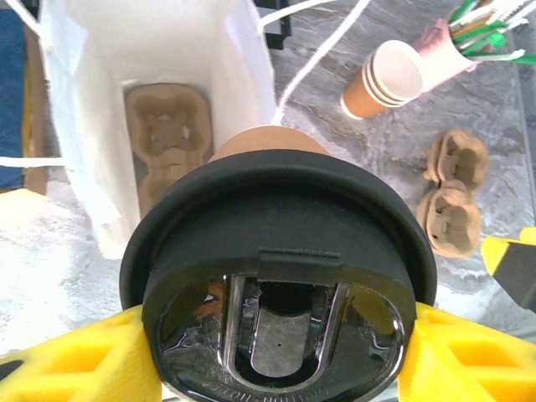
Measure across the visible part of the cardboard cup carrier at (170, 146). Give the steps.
Actual span ≈ 10.2 cm
Edges: (132, 152), (213, 140)
Span in the image = √((213 - 132)² + (152 - 140)²) = 82 px
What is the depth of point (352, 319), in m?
0.076
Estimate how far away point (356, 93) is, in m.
0.501
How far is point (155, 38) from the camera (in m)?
0.324
